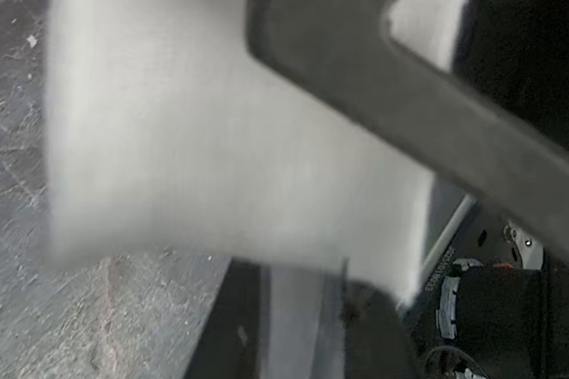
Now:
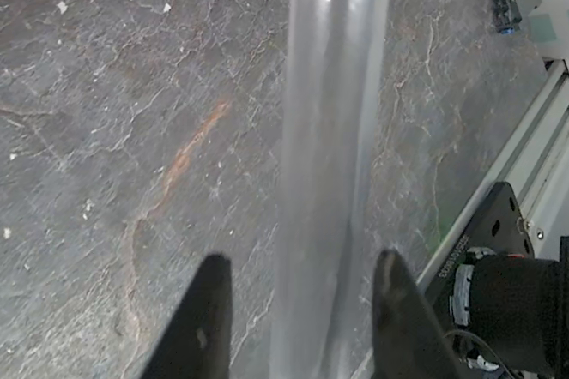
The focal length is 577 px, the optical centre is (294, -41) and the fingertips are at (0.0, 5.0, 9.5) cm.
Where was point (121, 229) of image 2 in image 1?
[96, 261]
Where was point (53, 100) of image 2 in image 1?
[24, 135]
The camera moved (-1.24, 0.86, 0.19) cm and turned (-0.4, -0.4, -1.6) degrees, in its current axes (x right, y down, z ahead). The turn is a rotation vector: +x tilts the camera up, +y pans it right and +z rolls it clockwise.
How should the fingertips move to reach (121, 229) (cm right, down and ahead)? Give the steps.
Match in image 1: (96, 261)
Lens distortion: small
Corrected for the turn = (96, 261) rotated by (0.4, 0.4, 1.6) degrees = (93, 250)
Disparity in x = 93 − 121 = -28 px
Pixels from centre = 93 − 294 = -201 px
Depth = (focal length × move right − pixels from centre × move ahead) / disparity = (577 × (-1.24) − (-201) × 0.19) / (-28) = (-715.48 − (-38.19)) / (-28) = -677.29 / (-28) = 24.2 cm
Right of the camera ≈ -7.3 cm
Down from the camera ≈ 10.6 cm
Offset = (right, down, depth) − fingertips = (-7.3, 10.6, 24.2) − (0.0, 5.0, 9.5) = (-7.3, 5.6, 14.7) cm
Between the fingers? no
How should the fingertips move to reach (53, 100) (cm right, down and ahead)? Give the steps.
Match in image 1: (24, 135)
Lens distortion: small
Corrected for the turn = (24, 135) rotated by (0.4, 0.4, 1.6) degrees = (25, 123)
Disparity in x = 25 − 53 = -28 px
Pixels from centre = 25 − 294 = -269 px
Depth = (focal length × move right − pixels from centre × move ahead) / disparity = (577 × (-1.24) − (-269) × 0.19) / (-28) = (-715.48 − (-51.11)) / (-28) = -664.37 / (-28) = 23.7 cm
Right of the camera ≈ -9.9 cm
Down from the camera ≈ 5.4 cm
Offset = (right, down, depth) − fingertips = (-9.9, 5.4, 23.7) − (0.0, 5.0, 9.5) = (-9.9, 0.4, 14.2) cm
Between the fingers? no
